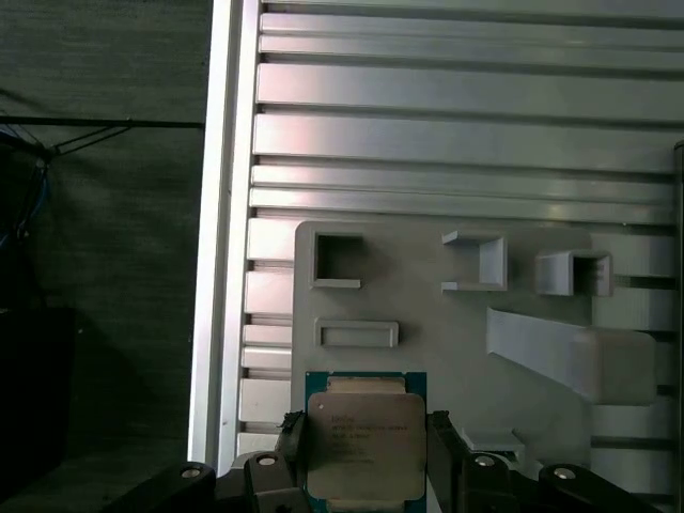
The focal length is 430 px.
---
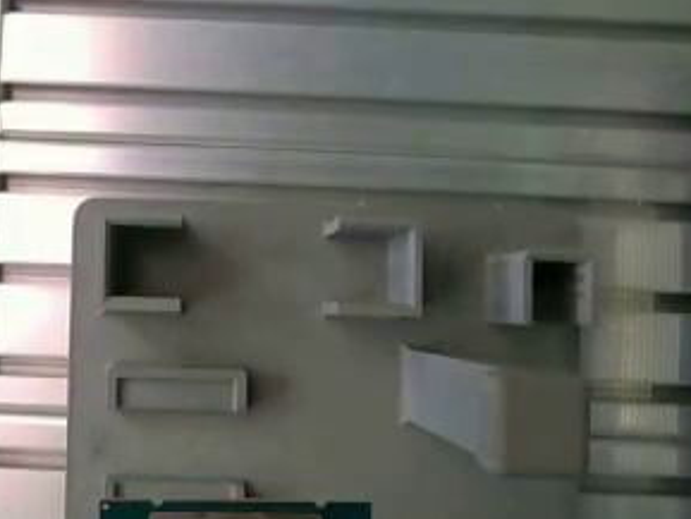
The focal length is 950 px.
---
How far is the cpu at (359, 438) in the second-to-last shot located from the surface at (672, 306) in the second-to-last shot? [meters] 0.292 meters
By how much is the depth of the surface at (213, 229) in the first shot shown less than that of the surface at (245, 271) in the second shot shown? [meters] 0.088 meters
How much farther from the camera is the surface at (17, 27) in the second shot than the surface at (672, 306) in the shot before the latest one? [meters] 0.089 meters
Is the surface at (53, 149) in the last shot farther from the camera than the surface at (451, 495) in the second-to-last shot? yes
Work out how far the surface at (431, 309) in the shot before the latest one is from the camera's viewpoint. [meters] 0.307 meters
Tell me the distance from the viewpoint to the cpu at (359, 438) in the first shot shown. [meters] 0.151 meters
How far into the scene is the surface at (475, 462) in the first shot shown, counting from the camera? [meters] 0.110 meters
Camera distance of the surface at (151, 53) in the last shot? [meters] 0.411 meters
